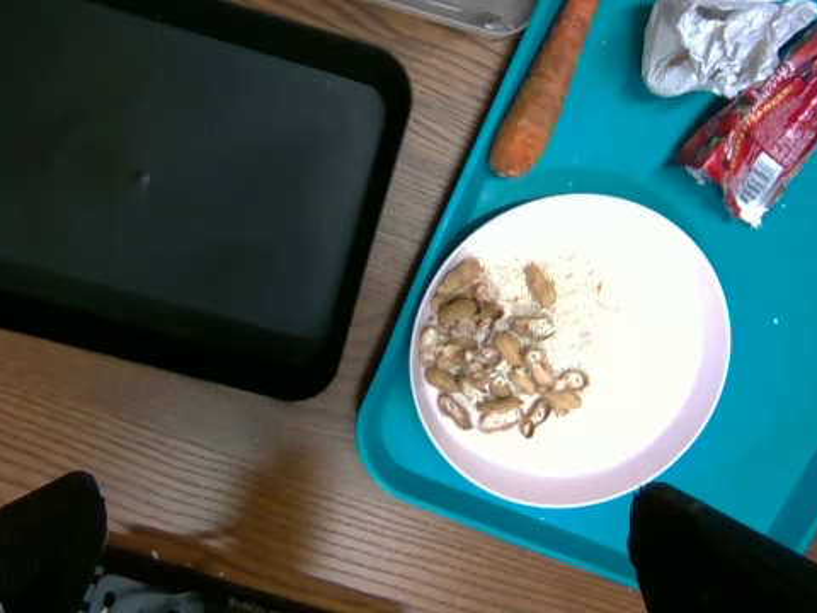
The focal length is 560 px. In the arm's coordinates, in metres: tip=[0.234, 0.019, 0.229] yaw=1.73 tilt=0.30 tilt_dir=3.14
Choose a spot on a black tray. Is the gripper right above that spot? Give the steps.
Black tray: pixel (113, 159)
Spot straight below the gripper: (347, 306)
Offset right in the image ≈ -0.131 m
Offset up in the image ≈ 0.081 m
Image right, in the arm's axes = (cos(yaw), sin(yaw)) = (cos(1.73), sin(1.73)) = (-0.159, 0.987)
Image up, in the arm's axes = (-sin(yaw), cos(yaw)) = (-0.987, -0.159)
Move = offset right × image right + offset up × image up = -0.131 × (-0.159, 0.987) + 0.081 × (-0.987, -0.159) = (-0.059, -0.142) m
New position = tip + move = (0.234, 0.019) + (-0.059, -0.142) = (0.175, -0.123) m
Distance to move = √((-0.059)² + (-0.142)²) = 0.154 m
Lined up (within 0.02 m)? 0.154 ≥ 0.02, so no
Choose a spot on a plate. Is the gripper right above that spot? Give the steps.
Plate: pixel (642, 320)
Spot straight below the gripper: (347, 306)
Offset right in the image ≈ 0.175 m
Offset up in the image ≈ -0.008 m
Image right, in the arm's axes = (cos(yaw), sin(yaw)) = (cos(1.73), sin(1.73)) = (-0.159, 0.987)
Image up, in the arm's axes = (-sin(yaw), cos(yaw)) = (-0.987, -0.159)
Move = offset right × image right + offset up × image up = 0.175 × (-0.159, 0.987) + (-0.008) × (-0.987, -0.159) = (-0.020, 0.174) m
New position = tip + move = (0.234, 0.019) + (-0.020, 0.174) = (0.214, 0.193) m
Distance to move = √((-0.020)² + 0.174²) = 0.175 m
Lined up (within 0.02 m)? 0.175 ≥ 0.02, so no
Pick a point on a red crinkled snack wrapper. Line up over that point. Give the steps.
Red crinkled snack wrapper: pixel (748, 152)
Spot straight below the gripper: (347, 306)
Offset right in the image ≈ 0.212 m
Offset up in the image ≈ 0.088 m
Image right, in the arm's axes = (cos(yaw), sin(yaw)) = (cos(1.73), sin(1.73)) = (-0.159, 0.987)
Image up, in the arm's axes = (-sin(yaw), cos(yaw)) = (-0.987, -0.159)
Move = offset right × image right + offset up × image up = 0.212 × (-0.159, 0.987) + 0.088 × (-0.987, -0.159) = (-0.121, 0.195) m
New position = tip + move = (0.234, 0.019) + (-0.121, 0.195) = (0.113, 0.214) m
Distance to move = √((-0.121)² + 0.195²) = 0.229 m
Lined up to begin with (within 0.02 m)? 0.229 ≥ 0.02, so no
